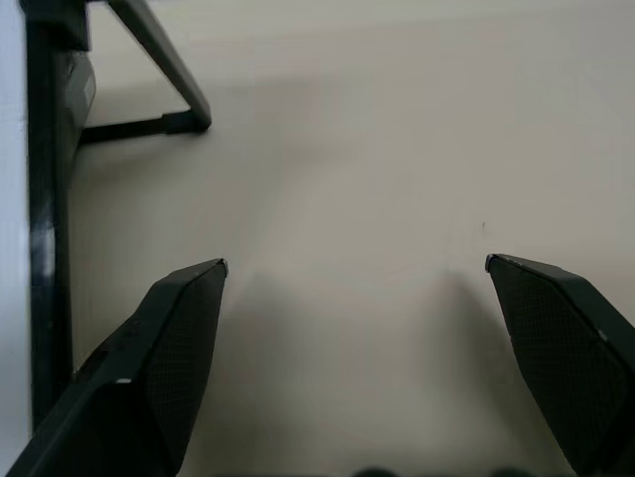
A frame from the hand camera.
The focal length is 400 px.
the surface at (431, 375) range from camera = 0.097 m
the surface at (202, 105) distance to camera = 0.130 m
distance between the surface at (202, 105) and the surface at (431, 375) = 0.106 m
